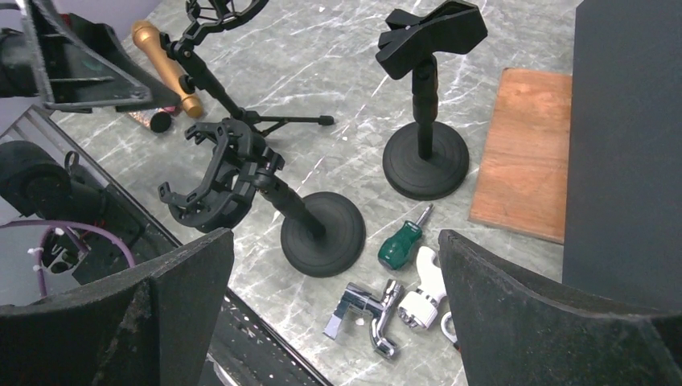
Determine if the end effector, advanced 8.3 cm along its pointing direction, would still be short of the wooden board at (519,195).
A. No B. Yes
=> B
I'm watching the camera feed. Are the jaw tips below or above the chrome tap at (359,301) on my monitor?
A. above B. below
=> A
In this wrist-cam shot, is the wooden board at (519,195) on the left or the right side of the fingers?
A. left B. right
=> B
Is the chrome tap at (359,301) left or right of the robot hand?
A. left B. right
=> B
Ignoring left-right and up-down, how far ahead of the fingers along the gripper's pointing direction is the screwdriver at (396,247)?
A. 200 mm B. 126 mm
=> B
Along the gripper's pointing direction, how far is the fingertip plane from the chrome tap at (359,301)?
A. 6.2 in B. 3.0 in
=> B
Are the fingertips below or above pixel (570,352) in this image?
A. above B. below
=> A
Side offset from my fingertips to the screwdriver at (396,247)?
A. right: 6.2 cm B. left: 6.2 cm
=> A
